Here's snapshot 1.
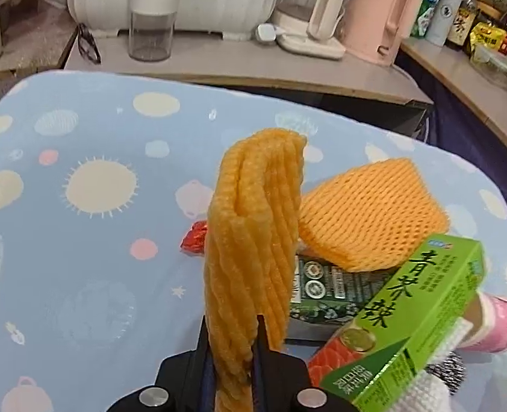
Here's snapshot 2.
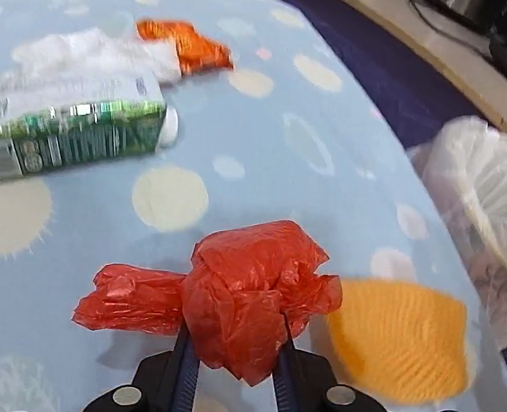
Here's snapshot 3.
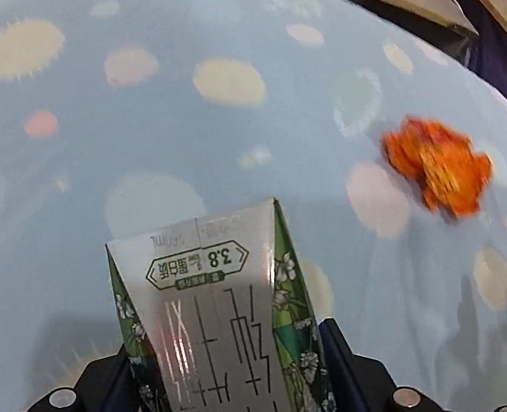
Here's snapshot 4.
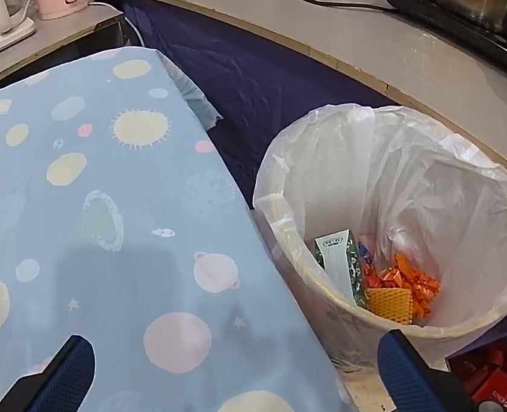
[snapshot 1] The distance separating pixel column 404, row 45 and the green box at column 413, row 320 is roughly 78.9 cm.
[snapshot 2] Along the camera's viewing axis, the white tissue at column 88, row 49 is 30.1 cm out.
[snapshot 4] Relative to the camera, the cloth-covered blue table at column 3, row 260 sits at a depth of 27.6 cm.
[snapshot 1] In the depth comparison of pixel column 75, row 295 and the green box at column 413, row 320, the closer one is the green box at column 413, row 320.
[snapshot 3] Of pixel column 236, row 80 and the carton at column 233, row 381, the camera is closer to the carton at column 233, row 381.
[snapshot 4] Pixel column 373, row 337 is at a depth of 25.8 cm.
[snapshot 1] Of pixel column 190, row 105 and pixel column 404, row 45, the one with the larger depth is pixel column 404, row 45.
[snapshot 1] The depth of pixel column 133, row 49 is 53.9 cm.
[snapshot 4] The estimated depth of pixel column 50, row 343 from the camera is 23.5 cm.
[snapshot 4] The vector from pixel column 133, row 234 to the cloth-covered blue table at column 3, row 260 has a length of 12.8 cm.
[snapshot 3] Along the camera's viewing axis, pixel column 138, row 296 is 8.8 cm out.
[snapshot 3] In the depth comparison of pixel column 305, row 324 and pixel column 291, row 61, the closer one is pixel column 305, row 324.
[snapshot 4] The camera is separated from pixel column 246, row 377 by 23.4 cm.
